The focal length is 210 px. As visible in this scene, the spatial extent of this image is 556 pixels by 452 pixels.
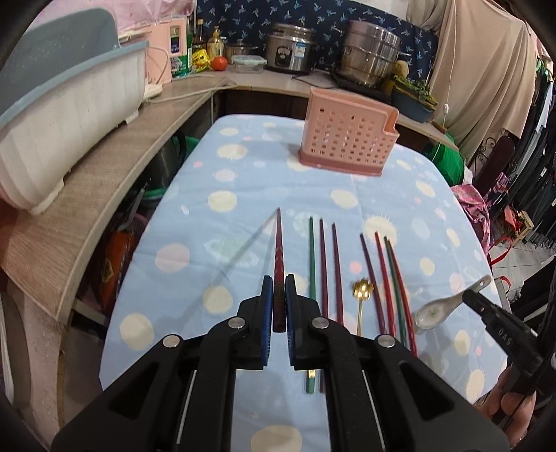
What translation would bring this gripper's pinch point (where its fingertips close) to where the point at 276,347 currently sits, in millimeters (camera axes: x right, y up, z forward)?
(-2, -94, 70)

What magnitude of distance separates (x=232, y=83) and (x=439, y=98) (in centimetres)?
117.5

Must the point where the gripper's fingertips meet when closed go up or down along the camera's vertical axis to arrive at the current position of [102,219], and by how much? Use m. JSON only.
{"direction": "up", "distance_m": 0.042}

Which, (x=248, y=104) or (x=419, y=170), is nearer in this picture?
(x=419, y=170)

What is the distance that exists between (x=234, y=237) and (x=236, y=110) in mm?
739

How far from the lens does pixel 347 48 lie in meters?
0.666

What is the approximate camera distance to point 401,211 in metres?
0.356

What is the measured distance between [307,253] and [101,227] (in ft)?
0.883

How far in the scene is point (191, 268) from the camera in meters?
0.245

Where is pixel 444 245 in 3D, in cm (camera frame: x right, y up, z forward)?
(31.6, -3.8, 31.7)

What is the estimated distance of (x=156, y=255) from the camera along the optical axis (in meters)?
0.247

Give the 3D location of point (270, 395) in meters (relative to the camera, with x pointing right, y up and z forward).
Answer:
(-0.008, -0.172, 0.166)

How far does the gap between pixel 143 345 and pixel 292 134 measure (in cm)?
50.7

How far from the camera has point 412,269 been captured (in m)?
0.280

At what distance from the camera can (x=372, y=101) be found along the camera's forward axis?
0.342 metres

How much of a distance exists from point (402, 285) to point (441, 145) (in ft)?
3.385

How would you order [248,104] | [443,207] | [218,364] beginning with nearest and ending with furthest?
[218,364] → [443,207] → [248,104]

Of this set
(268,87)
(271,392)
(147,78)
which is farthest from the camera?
(268,87)

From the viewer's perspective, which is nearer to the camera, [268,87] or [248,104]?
[268,87]

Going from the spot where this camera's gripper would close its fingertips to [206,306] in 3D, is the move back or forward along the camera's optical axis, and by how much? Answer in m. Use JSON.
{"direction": "forward", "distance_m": 0.088}

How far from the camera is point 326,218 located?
322mm

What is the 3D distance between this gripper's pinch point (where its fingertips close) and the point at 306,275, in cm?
13.7

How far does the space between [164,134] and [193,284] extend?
0.267 meters

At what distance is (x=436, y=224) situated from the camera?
350mm

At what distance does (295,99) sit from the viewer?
2.465 feet

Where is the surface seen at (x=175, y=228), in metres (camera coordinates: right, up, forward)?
(-0.145, -0.004, 0.277)

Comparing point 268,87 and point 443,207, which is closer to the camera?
point 443,207
